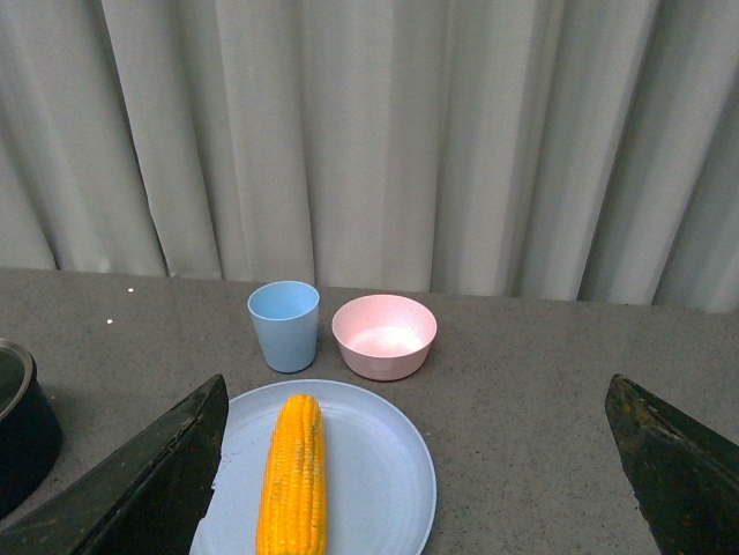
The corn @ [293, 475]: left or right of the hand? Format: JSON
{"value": "left"}

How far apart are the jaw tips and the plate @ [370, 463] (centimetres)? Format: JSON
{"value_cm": 33.2}

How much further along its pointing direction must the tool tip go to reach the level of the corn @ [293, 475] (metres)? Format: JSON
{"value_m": 0.143}

